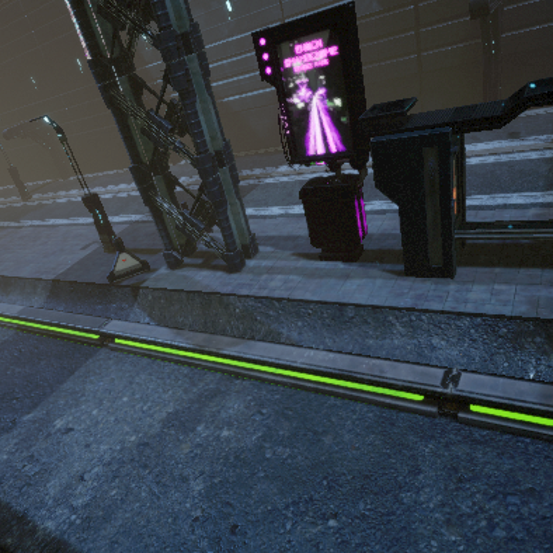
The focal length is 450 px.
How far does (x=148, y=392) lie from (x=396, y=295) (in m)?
6.76

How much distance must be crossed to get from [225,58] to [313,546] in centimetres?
2431

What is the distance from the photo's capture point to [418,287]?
11.2m

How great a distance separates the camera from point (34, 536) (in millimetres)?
8255

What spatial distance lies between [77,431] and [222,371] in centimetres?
401

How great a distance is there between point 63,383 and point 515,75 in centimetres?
2116

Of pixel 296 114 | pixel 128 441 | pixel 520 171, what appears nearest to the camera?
pixel 128 441

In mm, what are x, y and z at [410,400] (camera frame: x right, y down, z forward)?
(2636, 2525, 9341)

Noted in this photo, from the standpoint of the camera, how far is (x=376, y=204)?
16022 mm

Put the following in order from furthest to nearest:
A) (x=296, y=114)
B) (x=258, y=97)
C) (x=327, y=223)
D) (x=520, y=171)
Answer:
1. (x=258, y=97)
2. (x=520, y=171)
3. (x=327, y=223)
4. (x=296, y=114)

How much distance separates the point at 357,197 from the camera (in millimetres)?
12119

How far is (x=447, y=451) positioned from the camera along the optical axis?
8.42 m

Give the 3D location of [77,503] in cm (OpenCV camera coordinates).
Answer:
(-421, 481, 879)

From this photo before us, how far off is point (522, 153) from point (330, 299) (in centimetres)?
997

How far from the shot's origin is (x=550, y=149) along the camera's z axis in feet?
54.6

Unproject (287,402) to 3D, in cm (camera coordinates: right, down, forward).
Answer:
(20, 289, 1023)

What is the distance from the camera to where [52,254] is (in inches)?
778

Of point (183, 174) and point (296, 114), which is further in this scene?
point (183, 174)

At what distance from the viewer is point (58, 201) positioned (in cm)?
2908

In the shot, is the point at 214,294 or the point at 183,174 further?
the point at 183,174

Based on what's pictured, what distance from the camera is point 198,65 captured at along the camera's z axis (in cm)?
1180

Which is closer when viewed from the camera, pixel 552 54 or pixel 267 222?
pixel 267 222

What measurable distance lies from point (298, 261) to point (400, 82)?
13.1 m
